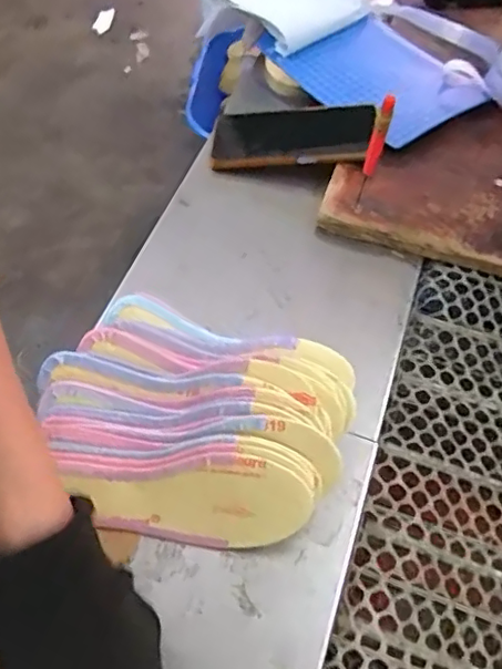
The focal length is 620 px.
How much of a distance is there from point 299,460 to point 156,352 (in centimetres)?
13.9

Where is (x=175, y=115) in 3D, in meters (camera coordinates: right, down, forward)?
(-0.213, -0.614, 1.708)

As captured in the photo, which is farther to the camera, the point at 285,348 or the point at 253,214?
the point at 253,214

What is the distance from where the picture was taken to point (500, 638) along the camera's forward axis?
1.318 feet

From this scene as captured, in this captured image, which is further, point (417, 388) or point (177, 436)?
point (417, 388)

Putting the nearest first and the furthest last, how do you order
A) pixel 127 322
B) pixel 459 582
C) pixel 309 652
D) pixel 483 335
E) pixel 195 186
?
pixel 309 652
pixel 459 582
pixel 127 322
pixel 483 335
pixel 195 186

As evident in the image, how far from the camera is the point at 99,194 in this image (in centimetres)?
158.1

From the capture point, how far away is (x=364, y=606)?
0.401 meters

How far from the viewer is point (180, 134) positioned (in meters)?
1.631

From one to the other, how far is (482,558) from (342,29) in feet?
1.910

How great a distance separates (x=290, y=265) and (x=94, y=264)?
105.7cm

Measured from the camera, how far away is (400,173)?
1.951ft

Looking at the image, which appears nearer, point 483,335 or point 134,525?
point 134,525

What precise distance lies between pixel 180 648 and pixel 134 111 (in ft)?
5.649

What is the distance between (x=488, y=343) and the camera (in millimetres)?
531

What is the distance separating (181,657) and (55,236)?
4.464 ft

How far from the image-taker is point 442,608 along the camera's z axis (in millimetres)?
402

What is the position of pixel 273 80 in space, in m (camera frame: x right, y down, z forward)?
(0.024, -0.291, 0.701)

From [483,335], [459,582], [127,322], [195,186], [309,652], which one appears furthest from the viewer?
[195,186]

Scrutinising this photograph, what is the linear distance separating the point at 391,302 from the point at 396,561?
8.11 inches

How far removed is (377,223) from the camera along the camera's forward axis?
1.809ft

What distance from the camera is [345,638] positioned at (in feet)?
1.293

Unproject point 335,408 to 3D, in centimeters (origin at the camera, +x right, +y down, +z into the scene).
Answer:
(5.5, 4.9, 41.8)
